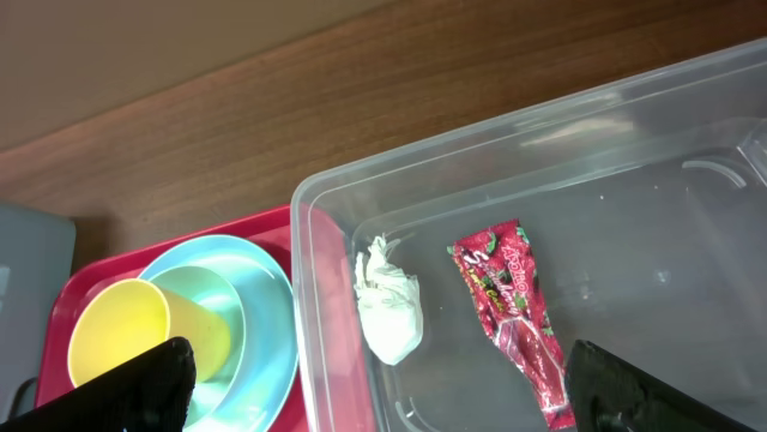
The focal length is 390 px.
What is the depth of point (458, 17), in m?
0.397
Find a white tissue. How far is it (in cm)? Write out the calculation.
Position in the image: (385, 287)
Edges: (379, 236), (397, 362)
Size in pixels = √((397 − 379)² + (362 − 236)²) = 127 px
Actual size ≈ 9.0 cm
Distance = focal length × actual size ÷ size in pixels = 390 × 9.0 ÷ 127 = 27.6 cm
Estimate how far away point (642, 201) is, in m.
0.283
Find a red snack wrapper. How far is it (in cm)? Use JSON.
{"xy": [491, 253], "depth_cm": 28.5}
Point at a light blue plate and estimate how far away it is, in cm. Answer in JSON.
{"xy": [224, 253], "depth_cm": 34.1}
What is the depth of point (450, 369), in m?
0.275
